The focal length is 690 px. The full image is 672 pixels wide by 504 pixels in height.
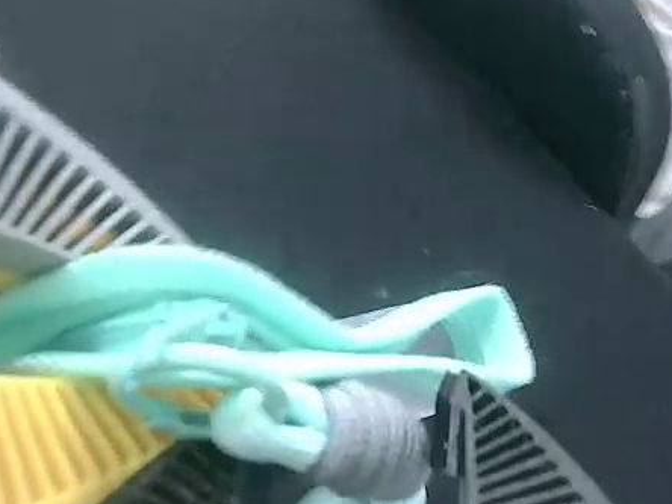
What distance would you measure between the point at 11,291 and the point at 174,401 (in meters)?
0.034

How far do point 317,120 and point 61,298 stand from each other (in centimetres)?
33.2

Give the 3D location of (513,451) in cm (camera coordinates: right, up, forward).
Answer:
(2.7, -3.1, 10.5)

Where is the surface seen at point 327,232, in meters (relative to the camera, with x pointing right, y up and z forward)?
(-0.005, 0.011, 0.391)

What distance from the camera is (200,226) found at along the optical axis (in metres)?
0.364

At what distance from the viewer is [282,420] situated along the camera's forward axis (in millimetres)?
116

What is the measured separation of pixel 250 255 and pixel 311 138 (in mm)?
98

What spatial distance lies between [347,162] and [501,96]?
0.150 metres

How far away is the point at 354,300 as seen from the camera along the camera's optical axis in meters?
0.371

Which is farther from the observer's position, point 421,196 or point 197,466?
point 421,196

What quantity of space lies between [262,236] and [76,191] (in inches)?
10.05

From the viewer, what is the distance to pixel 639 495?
0.365 m

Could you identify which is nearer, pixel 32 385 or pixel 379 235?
pixel 32 385

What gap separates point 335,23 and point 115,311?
408 millimetres

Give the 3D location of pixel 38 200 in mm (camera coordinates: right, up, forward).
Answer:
(-47, 8, 111)

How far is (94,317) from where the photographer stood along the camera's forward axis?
0.120 m

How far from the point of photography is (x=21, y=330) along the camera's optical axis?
0.390ft

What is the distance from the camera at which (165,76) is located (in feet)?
1.354

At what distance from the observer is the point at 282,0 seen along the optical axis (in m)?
0.483

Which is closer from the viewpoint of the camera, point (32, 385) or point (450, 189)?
point (32, 385)

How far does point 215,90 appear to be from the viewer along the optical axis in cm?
42.1
